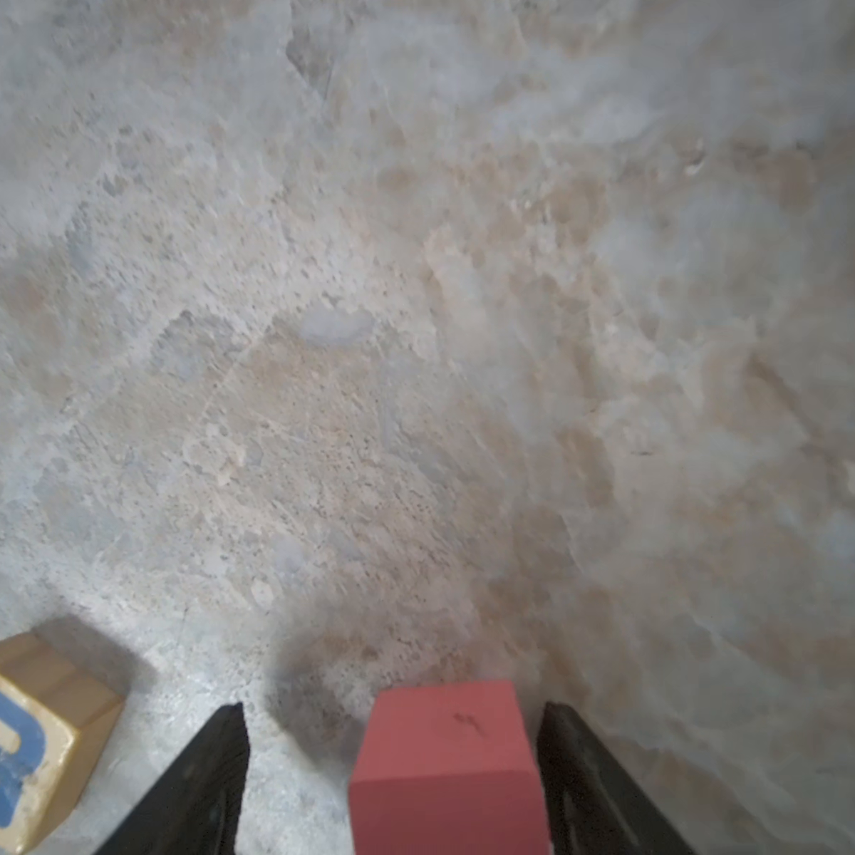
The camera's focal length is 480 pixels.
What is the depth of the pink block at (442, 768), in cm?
7.7
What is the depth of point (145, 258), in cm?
11.2
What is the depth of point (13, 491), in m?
0.116
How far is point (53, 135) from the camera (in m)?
0.114
